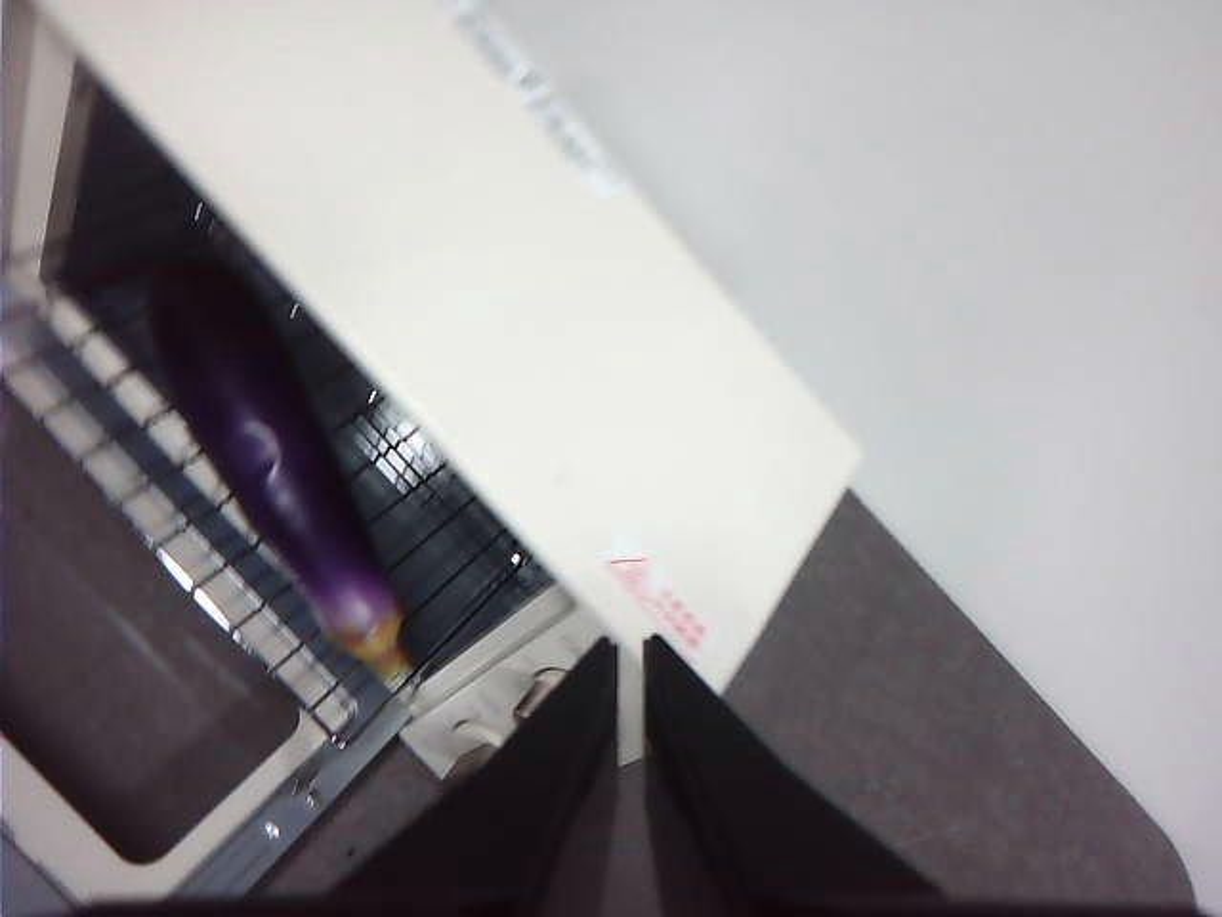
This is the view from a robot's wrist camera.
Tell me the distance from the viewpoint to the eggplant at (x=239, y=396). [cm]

35.7cm.

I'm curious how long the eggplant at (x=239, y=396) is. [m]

0.199m.

